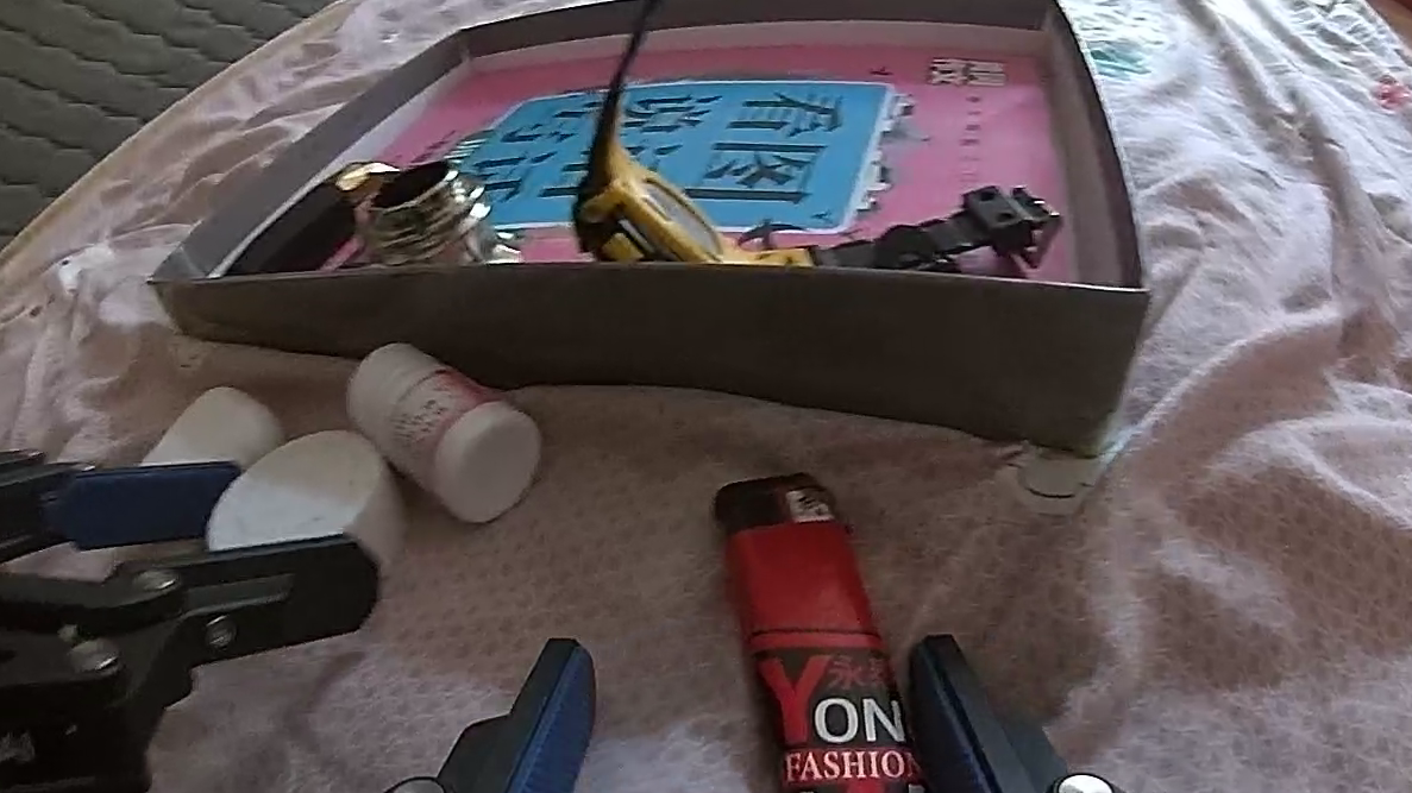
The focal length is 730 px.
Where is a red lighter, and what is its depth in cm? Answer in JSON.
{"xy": [851, 774], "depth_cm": 10.0}
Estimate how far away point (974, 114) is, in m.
0.227
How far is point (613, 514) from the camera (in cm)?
14.9
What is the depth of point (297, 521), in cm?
13.7
